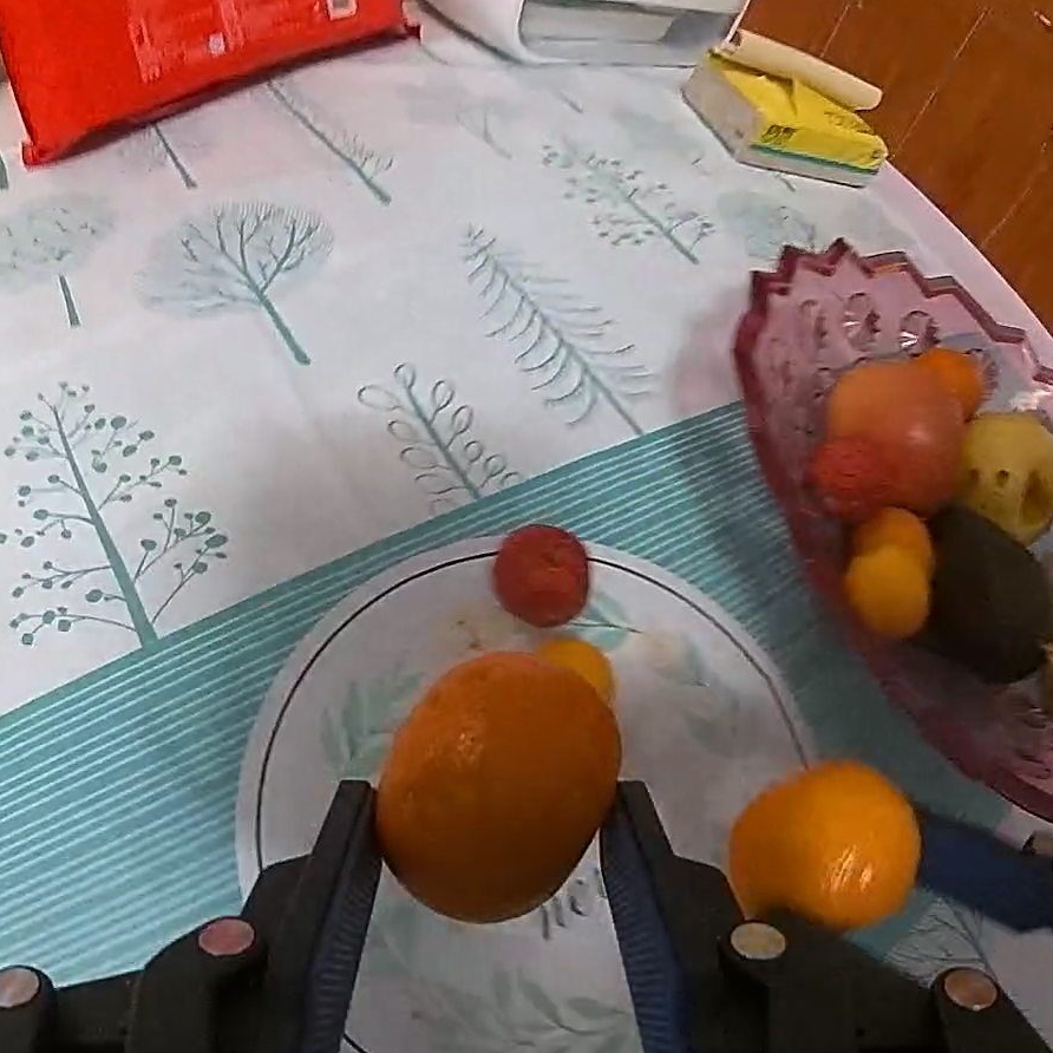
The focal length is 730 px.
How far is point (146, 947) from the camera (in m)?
0.188
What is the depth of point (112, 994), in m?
0.072
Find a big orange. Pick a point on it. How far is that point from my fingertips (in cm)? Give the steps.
Where the fingertips would meet: at (478, 810), depth ≈ 13.1 cm
Big orange: at (499, 776), depth ≈ 10.2 cm
Ahead = object depth - fingertip depth = 10.2 - 13.1 = -2.9 cm
Right of the fingertips ≈ 0.3 cm
Down from the fingertips ≈ -1.3 cm
Distance = √(ahead² + right² + down²) = √((-2.9)² + 0.3² + (-1.3)²) = 3.2 cm
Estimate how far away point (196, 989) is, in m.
0.069
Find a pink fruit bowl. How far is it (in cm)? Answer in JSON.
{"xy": [828, 312], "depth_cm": 28.8}
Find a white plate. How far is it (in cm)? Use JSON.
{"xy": [499, 1031], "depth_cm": 19.8}
